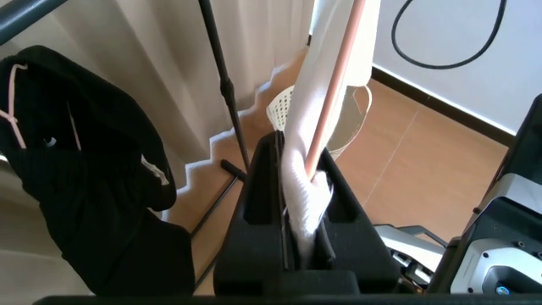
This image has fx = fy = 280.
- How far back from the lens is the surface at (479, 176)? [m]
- 1.38 meters.
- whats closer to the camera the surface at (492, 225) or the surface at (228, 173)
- The surface at (492, 225).
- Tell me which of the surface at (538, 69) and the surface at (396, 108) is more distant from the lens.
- The surface at (396, 108).
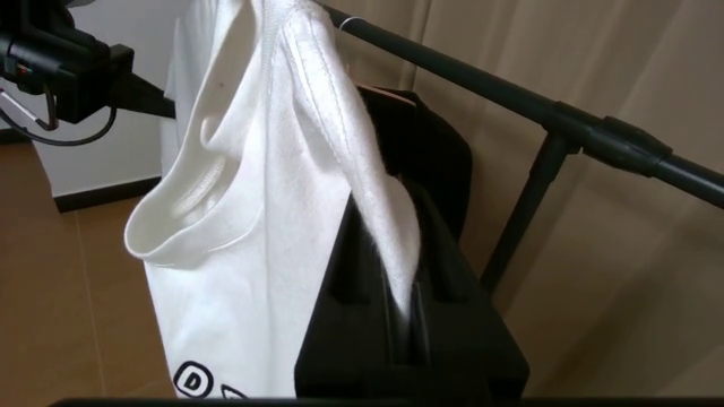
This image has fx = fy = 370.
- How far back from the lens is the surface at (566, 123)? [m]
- 0.32 meters.
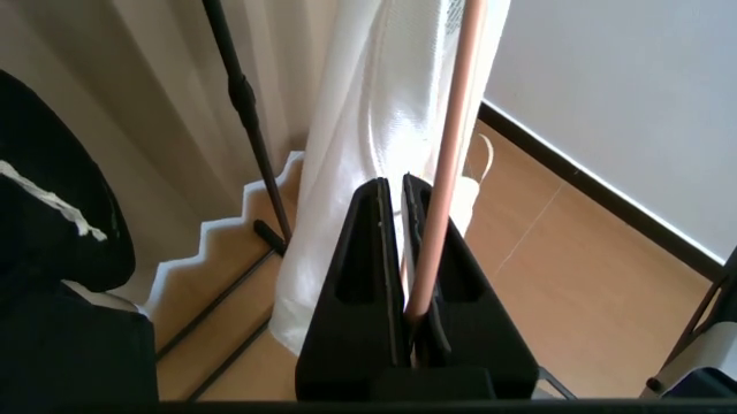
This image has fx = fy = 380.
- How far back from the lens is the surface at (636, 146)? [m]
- 1.18 meters.
